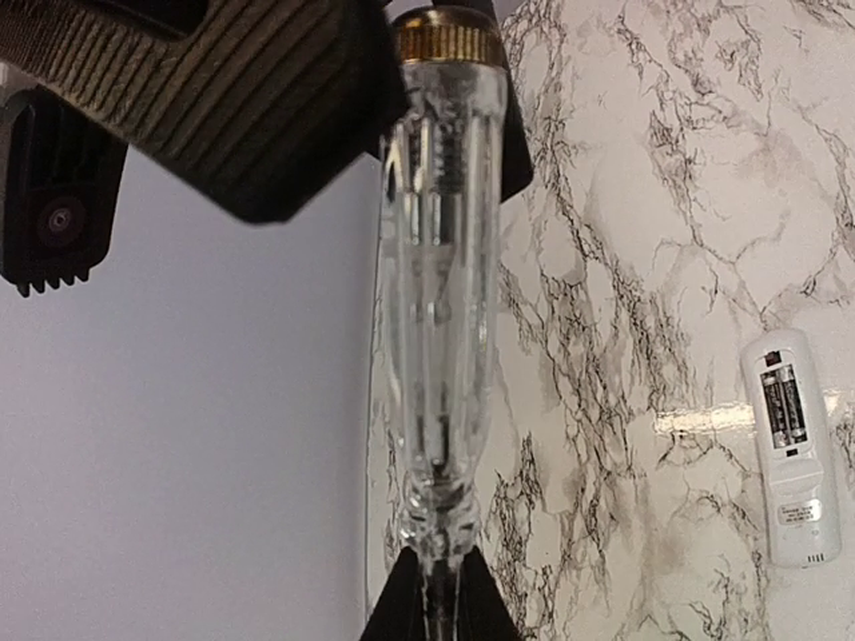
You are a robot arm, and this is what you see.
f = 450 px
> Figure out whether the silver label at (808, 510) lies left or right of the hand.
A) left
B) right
B
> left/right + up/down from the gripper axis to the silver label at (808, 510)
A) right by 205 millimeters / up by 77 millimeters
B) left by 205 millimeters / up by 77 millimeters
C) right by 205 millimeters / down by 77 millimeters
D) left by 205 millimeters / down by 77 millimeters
C
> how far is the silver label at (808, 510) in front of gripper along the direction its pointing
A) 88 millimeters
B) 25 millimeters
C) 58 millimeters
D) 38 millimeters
C
